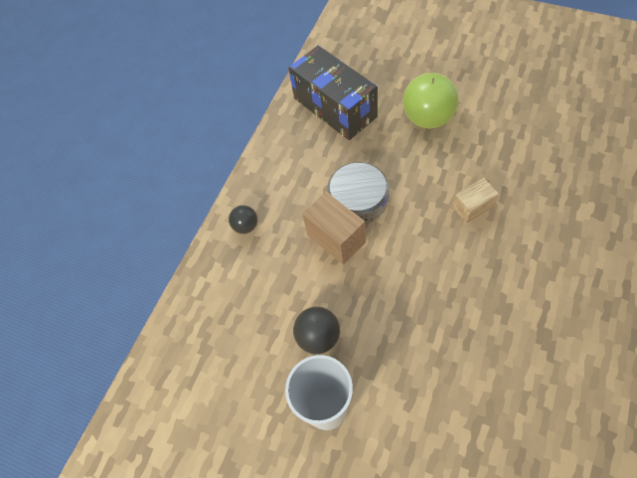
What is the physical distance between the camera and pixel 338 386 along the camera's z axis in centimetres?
63.2

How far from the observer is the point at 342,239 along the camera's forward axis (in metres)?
0.69

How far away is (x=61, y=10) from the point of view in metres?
2.21

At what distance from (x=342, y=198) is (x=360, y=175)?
44mm

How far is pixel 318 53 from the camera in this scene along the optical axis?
0.83 metres

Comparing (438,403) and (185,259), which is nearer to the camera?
(438,403)

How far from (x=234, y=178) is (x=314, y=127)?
14.7cm

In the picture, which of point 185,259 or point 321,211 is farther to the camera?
point 185,259

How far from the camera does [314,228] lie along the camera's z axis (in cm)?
71.8

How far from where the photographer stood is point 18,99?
2.01m

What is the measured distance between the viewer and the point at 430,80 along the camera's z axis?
0.78m

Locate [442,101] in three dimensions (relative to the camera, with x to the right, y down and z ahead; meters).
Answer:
(0.175, -0.193, 0.771)

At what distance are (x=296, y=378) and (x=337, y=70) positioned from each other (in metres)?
0.46

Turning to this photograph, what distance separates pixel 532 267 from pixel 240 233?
0.39 meters

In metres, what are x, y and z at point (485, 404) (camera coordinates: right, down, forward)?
(0.194, 0.193, 0.642)

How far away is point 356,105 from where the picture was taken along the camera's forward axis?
78.1cm
